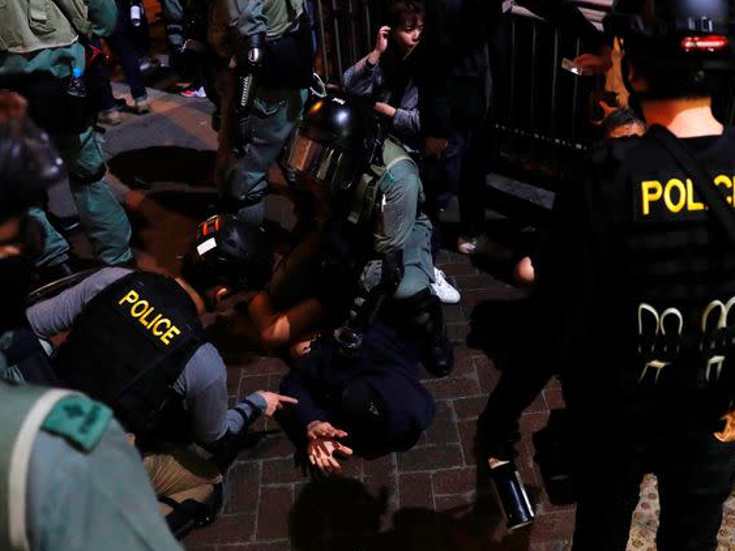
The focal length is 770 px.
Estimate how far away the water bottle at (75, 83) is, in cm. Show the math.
Opposite edges: (77, 69), (77, 97)
Actual span ~ 17.9 cm
Span in pixels = 97 - 69 = 28 px
Depth = focal length * actual span / span in pixels = 770 * 17.9 / 28 = 492.2 cm
